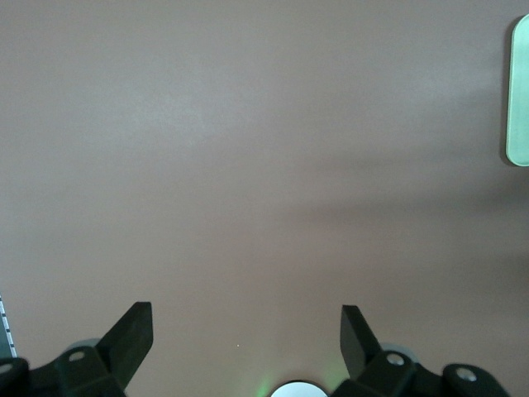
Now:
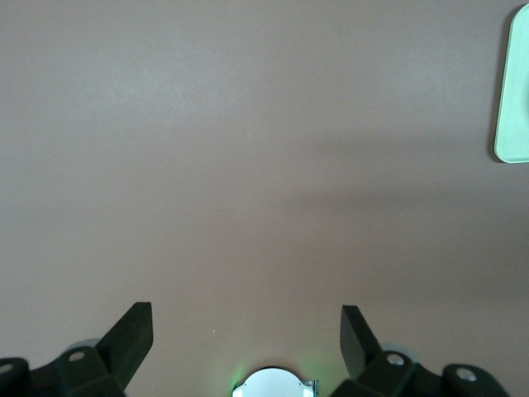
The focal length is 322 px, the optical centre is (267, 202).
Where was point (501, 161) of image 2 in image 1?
[514, 165]
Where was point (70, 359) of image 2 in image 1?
on the gripper
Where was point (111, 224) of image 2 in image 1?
[136, 242]
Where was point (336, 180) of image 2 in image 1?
[352, 191]
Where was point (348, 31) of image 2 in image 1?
[356, 50]
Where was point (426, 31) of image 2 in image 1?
[430, 45]
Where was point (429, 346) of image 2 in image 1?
[455, 354]
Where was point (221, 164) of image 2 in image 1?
[241, 180]
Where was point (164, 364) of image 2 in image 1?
[190, 380]
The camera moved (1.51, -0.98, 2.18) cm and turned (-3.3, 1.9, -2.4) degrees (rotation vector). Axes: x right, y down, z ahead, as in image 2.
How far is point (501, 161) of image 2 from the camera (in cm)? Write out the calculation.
In image 1: (514, 165)
Lens distortion: small
With the camera's turn undone = (514, 165) rotated by (3.3, -1.9, 2.4) degrees = (501, 157)
Parallax in y = 157 - 161 = -4 px, too small to triangulate
Depth by eye: about 59.6 cm
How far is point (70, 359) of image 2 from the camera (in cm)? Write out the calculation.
In image 1: it moves with the camera, so can't triangulate
Depth by eye: about 10.5 cm
